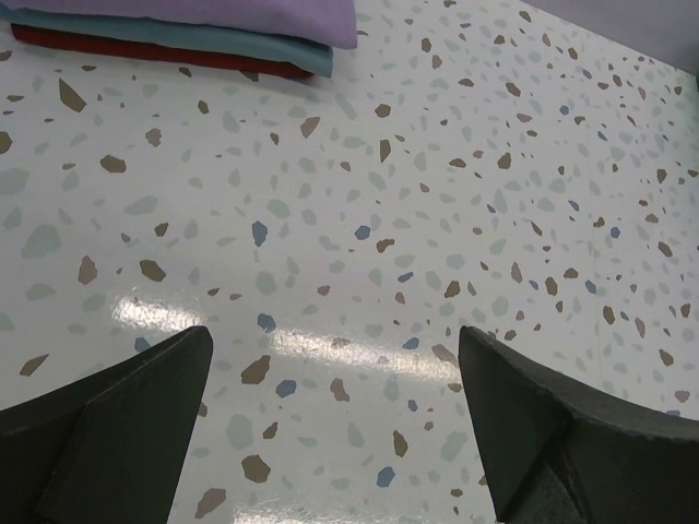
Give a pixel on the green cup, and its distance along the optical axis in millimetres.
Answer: not in the image
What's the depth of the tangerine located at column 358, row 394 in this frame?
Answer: not found
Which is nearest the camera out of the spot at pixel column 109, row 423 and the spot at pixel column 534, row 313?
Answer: the spot at pixel column 109, row 423
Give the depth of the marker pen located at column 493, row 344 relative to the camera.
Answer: not visible
